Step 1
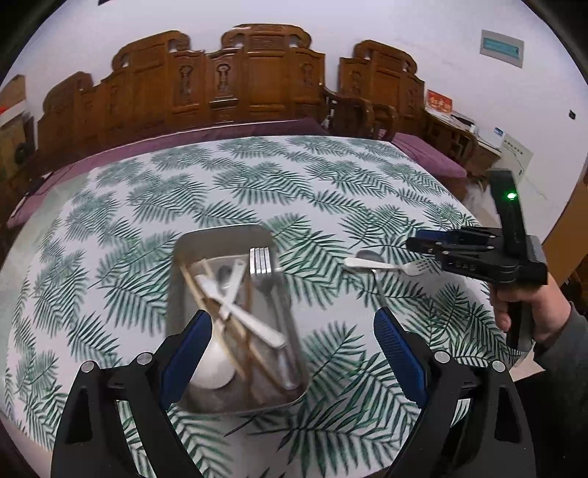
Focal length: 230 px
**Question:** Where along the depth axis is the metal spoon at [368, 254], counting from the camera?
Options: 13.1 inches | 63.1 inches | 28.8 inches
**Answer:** 13.1 inches

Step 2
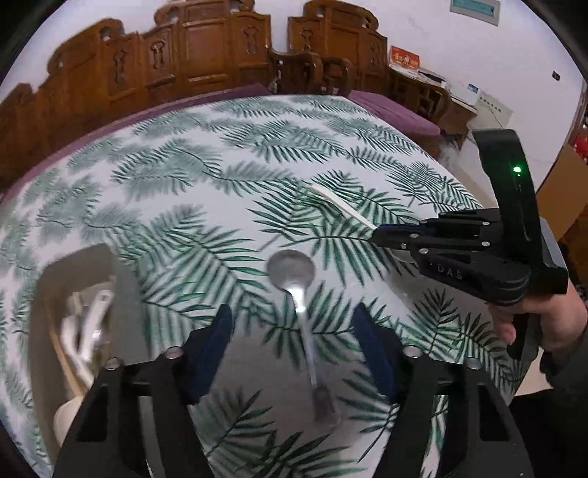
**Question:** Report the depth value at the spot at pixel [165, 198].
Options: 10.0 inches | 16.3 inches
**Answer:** 10.0 inches

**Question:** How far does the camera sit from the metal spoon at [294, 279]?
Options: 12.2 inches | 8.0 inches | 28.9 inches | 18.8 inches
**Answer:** 8.0 inches

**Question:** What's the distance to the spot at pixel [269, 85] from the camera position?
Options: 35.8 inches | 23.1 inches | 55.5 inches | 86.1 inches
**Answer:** 35.8 inches

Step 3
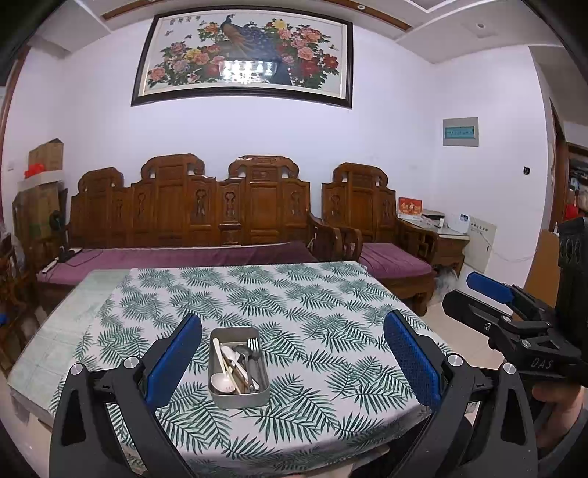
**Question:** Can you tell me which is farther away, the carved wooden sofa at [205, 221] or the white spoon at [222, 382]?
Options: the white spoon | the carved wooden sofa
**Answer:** the carved wooden sofa

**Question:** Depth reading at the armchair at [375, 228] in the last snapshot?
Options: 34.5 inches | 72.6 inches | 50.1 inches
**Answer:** 72.6 inches

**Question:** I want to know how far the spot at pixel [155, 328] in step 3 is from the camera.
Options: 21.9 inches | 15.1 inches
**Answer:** 21.9 inches

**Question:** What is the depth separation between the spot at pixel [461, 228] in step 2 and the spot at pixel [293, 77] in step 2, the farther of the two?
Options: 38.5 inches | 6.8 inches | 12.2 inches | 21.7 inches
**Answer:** 21.7 inches

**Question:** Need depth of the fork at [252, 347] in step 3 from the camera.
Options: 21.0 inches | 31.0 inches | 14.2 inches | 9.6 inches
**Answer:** 21.0 inches

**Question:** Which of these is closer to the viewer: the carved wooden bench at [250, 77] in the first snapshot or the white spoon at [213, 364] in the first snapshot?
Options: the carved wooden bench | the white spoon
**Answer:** the white spoon

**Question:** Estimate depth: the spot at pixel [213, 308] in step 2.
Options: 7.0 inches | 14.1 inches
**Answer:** 7.0 inches

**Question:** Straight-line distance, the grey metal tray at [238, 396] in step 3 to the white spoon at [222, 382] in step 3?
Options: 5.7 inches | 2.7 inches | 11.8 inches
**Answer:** 2.7 inches

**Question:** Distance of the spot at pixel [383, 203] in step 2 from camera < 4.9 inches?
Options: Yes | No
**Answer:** No

